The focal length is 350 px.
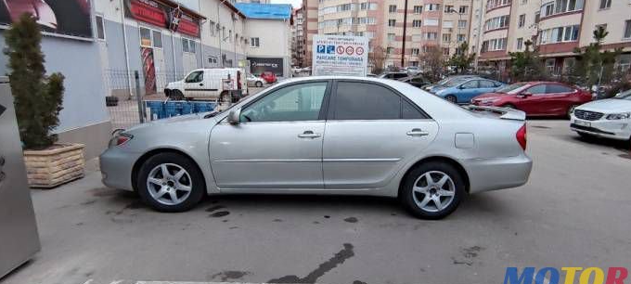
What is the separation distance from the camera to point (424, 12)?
216 feet

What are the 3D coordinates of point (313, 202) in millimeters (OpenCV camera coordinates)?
(-26, 749, 4332)

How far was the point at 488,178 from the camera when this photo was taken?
378 cm

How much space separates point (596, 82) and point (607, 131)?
12.0 metres

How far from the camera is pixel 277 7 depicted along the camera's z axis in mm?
46431

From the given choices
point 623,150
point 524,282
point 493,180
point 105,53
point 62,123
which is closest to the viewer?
point 524,282

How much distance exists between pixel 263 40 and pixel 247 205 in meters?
44.9

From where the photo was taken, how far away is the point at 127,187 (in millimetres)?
4015

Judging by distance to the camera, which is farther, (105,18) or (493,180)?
(105,18)

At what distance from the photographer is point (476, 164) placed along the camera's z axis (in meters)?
3.74

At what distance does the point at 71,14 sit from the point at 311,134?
203 inches

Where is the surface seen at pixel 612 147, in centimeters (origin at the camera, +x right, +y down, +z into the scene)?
(688, 12, 798)

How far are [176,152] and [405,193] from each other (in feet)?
8.40

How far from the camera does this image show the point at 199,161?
383 cm

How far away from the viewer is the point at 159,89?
20.2 metres

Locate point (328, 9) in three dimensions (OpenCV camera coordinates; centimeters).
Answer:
(275, -2663, 7111)

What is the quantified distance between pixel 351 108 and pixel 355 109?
0.18 ft

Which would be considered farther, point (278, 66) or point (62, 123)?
point (278, 66)

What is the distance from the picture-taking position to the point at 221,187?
3941 millimetres

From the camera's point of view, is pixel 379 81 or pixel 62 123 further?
pixel 62 123

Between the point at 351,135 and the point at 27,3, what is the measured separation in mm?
5198

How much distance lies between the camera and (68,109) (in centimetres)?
608

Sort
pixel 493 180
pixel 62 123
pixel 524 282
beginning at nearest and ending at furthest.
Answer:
1. pixel 524 282
2. pixel 493 180
3. pixel 62 123
